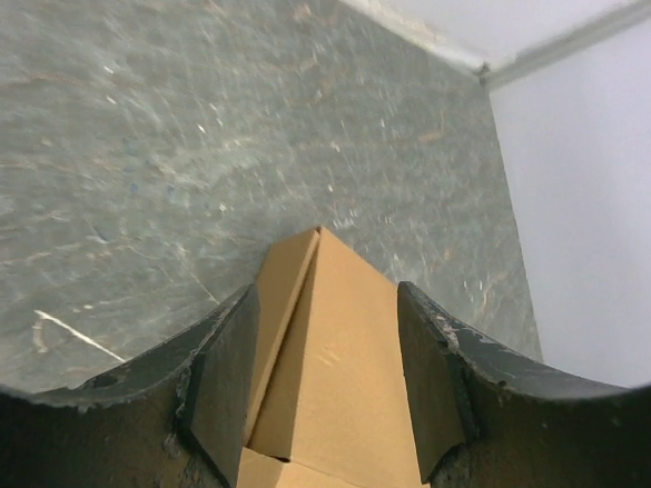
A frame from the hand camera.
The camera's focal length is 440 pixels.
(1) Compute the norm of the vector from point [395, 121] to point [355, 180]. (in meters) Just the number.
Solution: 0.139
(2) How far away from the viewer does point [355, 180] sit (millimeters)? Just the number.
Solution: 495
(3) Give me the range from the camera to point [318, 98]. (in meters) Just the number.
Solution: 0.479
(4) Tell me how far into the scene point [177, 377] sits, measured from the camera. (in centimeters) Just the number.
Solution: 7.5
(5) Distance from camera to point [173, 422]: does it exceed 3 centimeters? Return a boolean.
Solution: True
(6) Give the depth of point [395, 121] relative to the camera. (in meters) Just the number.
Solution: 0.580
